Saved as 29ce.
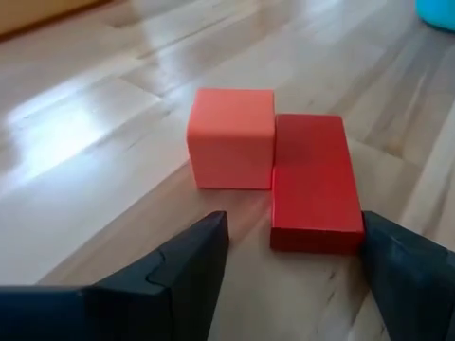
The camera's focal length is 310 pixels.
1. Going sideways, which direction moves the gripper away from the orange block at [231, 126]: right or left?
right
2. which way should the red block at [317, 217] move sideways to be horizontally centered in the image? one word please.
left
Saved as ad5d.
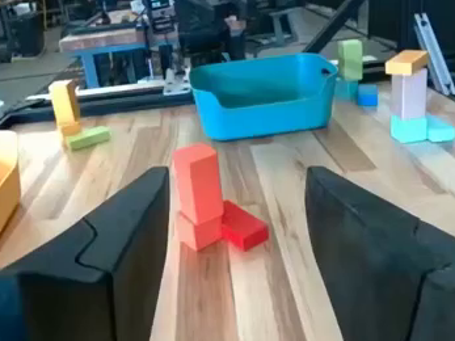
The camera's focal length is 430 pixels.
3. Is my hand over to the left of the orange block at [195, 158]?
No.
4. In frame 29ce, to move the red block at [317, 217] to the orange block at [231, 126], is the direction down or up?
up
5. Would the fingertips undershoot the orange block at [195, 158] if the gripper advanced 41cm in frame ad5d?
No.
